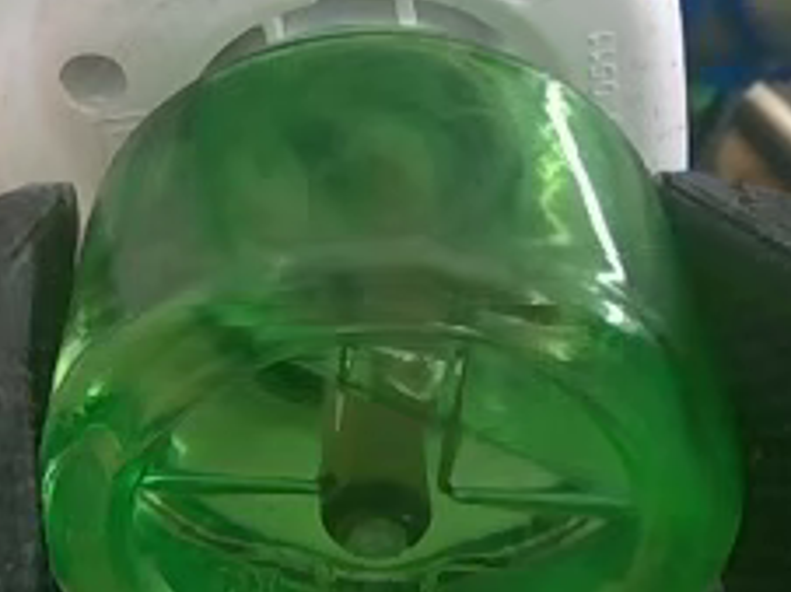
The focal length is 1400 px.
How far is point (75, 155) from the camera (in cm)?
11.9
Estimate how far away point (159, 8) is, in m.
0.108
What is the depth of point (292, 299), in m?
0.079
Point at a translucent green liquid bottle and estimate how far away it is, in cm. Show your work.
Position in the image: (386, 453)
Opposite edges: (54, 397), (705, 366)
Size in the image = sqrt((705 - 54)^2 + (397 - 366)^2) = 652 px
Physical size: about 3.8 cm
Distance from the camera = focal length * physical size / size in the image = 1400 * 3.8 / 652 = 8.2 cm
